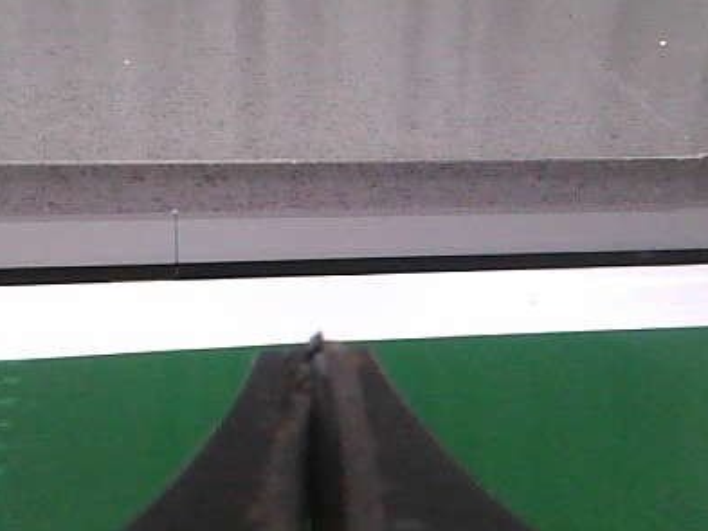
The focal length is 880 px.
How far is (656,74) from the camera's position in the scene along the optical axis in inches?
30.85

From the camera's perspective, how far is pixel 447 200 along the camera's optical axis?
2.056 feet

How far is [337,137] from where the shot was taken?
24.54 inches

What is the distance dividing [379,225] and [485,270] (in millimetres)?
91

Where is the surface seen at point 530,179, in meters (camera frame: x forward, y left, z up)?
(0.628, -0.124, 0.061)

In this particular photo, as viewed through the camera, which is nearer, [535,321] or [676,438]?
[676,438]

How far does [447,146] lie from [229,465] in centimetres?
55.2

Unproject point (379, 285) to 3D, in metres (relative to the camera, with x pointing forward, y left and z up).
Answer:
(0.642, -0.018, -0.014)

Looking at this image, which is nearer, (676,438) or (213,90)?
(676,438)

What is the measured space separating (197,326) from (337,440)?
1.638ft

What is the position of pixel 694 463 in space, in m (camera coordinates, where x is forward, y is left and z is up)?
(0.417, -0.153, -0.089)

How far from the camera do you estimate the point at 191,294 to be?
61.6 centimetres

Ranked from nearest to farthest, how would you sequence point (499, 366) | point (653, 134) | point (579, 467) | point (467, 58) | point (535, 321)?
point (579, 467) < point (499, 366) < point (535, 321) < point (653, 134) < point (467, 58)

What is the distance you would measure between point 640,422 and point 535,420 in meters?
0.050

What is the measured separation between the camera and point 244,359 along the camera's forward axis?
1.493ft

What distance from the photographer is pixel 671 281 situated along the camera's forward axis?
67.8cm

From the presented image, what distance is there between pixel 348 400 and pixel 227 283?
535 millimetres

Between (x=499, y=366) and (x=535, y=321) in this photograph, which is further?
(x=535, y=321)

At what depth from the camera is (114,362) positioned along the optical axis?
443 millimetres

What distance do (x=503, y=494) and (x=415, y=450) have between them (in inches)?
12.50

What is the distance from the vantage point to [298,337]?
583mm

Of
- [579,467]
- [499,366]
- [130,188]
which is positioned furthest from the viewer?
[130,188]

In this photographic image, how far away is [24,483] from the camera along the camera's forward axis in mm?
375
